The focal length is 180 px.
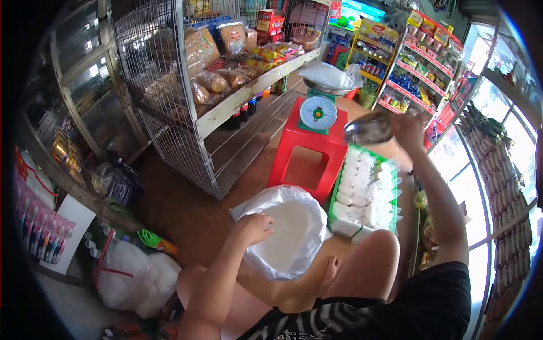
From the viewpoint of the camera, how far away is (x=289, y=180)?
3.873 feet

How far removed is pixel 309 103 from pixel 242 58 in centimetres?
61.4

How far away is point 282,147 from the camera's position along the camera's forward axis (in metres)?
0.74

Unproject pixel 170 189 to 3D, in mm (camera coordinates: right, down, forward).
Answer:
(-693, 126, 918)

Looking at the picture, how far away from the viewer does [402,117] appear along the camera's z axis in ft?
1.21

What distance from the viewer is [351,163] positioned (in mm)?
1036

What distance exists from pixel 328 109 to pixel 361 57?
6.350 ft

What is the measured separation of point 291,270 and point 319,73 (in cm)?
70.3

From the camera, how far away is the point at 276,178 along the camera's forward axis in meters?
0.90

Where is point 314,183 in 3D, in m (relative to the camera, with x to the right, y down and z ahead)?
(0.236, 0.106, 1.283)

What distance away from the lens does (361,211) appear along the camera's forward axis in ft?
2.75

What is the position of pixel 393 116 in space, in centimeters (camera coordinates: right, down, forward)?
(30.6, -14.3, 39.2)

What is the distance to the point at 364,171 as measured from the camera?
1037mm

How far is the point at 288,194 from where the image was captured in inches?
28.24

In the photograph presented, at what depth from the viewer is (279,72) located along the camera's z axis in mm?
746

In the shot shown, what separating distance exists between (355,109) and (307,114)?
144.6 centimetres

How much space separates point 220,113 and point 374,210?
2.885 ft

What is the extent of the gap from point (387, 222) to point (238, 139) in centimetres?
105.5
